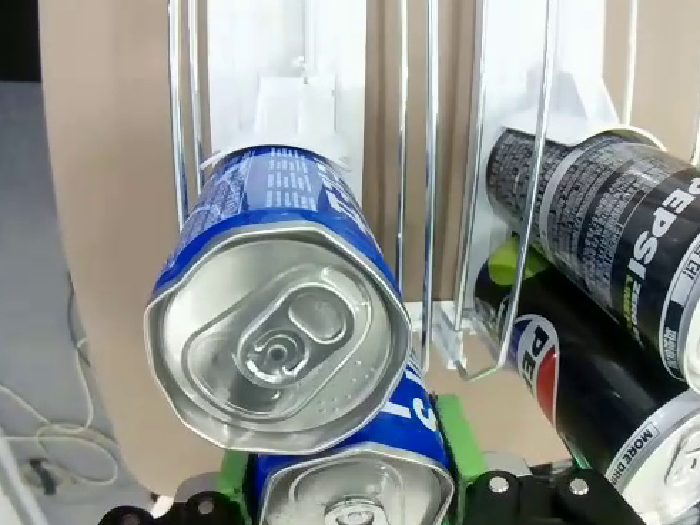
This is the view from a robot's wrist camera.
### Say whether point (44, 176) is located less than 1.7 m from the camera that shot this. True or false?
true

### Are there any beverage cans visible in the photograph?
Yes, there are.

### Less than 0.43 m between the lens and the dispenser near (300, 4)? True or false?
true

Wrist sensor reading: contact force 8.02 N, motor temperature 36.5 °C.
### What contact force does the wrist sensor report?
The wrist sensor reports a contact force of 8.02 N.

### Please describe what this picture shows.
Blue cans and black Pepsi cans rest on a rack with metal wires and white plastic parts, with a gripper with green pads at the lower edge.

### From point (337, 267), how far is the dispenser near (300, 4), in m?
0.146

